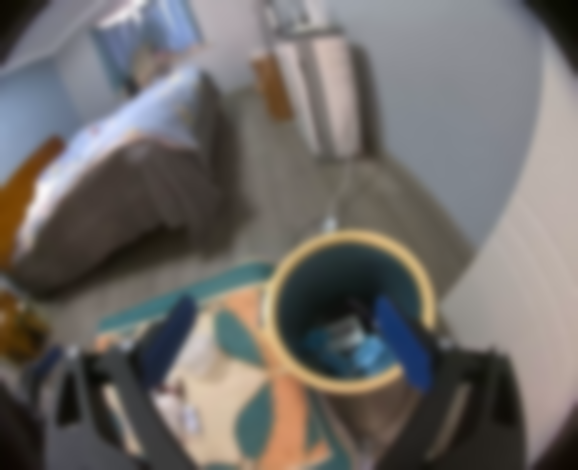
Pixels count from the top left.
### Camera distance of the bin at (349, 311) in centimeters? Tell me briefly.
Roughly 50.3 centimetres.

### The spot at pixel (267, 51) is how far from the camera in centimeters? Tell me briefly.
Around 103.9 centimetres.

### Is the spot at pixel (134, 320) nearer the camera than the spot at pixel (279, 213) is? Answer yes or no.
Yes.

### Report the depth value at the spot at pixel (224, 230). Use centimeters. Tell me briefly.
86.6 centimetres or so.

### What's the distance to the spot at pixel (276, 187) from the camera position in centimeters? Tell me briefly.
Around 94.6 centimetres.

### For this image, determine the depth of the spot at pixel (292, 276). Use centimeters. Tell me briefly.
Roughly 37.1 centimetres.

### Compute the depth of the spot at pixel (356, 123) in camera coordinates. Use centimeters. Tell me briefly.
84.1 centimetres or so.

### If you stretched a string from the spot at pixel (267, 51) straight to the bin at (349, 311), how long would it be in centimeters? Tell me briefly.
Close to 148.0 centimetres.

